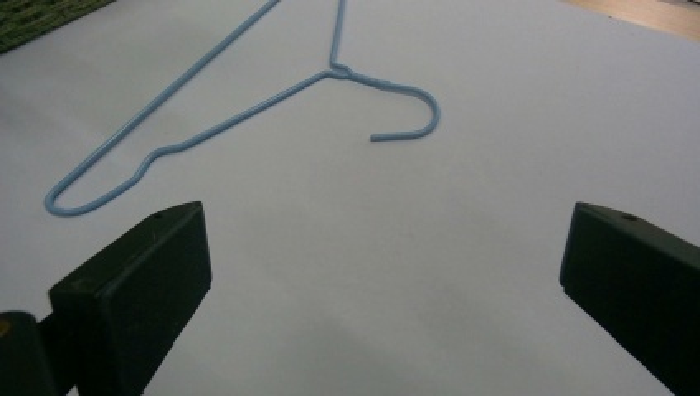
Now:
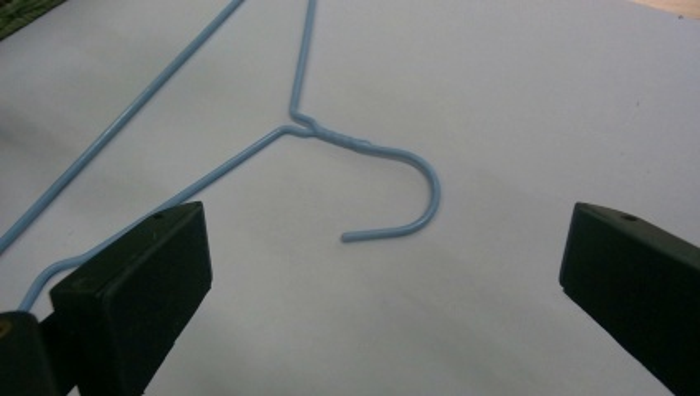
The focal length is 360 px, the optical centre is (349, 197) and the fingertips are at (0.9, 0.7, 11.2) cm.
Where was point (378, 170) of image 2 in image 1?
[396, 100]
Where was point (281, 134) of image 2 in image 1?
[323, 76]
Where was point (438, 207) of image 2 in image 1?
[439, 121]
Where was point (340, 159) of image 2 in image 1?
[368, 92]
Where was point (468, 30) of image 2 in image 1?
[460, 20]
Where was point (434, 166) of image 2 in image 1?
[435, 98]
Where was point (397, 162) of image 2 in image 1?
[408, 96]
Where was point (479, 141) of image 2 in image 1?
[468, 85]
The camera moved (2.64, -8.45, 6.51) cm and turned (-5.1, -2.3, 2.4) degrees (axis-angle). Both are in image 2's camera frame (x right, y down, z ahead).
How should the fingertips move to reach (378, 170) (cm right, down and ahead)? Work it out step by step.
Match in image 1: (396, 100)
Lens distortion: small
Without the rotation = (396, 100) rotated by (5.1, 2.3, -2.4) degrees = (407, 62)
Parallax in y = 62 − 170 = -108 px
Pixels from centre = 62 − 197 = -135 px
Depth = (focal length × move down − pixels from centre × move ahead) ÷ parallax = (360 × (-8.45) − (-135) × 6.51) ÷ (-108) = (-3042 − (-878.85)) ÷ (-108) = -2163.15 ÷ (-108) = 20.0 cm
Right of the camera = (x − centre x) × depth ÷ focal length = (378 − 349) × 20.0 ÷ 360 = 1.6 cm
Down from the camera = (y − centre y) × depth ÷ focal length = (170 − 197) × 20.0 ÷ 360 = -1.5 cm
From the fingertips = (right, down, depth) − fingertips = (1.6, -1.5, 20.0) − (0.9, 0.7, 11.2) = (0.7, -2.2, 8.8) cm
Between the fingers? no
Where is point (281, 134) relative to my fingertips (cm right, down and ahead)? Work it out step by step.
Match in image 1: (323, 76)
Lens distortion: small
Without the rotation = (323, 76) rotated by (5.1, 2.3, -2.4) degrees = (331, 40)
Parallax in y = 40 − 134 = -94 px
Pixels from centre = 40 − 197 = -157 px
Depth = (focal length × move down − pixels from centre × move ahead) ÷ parallax = (360 × (-8.45) − (-157) × 6.51) ÷ (-94) = (-3042 − (-1022.07)) ÷ (-94) = -2019.93 ÷ (-94) = 21.5 cm
Right of the camera = (x − centre x) × depth ÷ focal length = (281 − 349) × 21.5 ÷ 360 = -4.1 cm
Down from the camera = (y − centre y) × depth ÷ focal length = (134 − 197) × 21.5 ÷ 360 = -3.8 cm
From the fingertips = (right, down, depth) − fingertips = (-4.1, -3.8, 21.5) − (0.9, 0.7, 11.2) = (-5.0, -4.5, 10.3) cm
Between the fingers? no
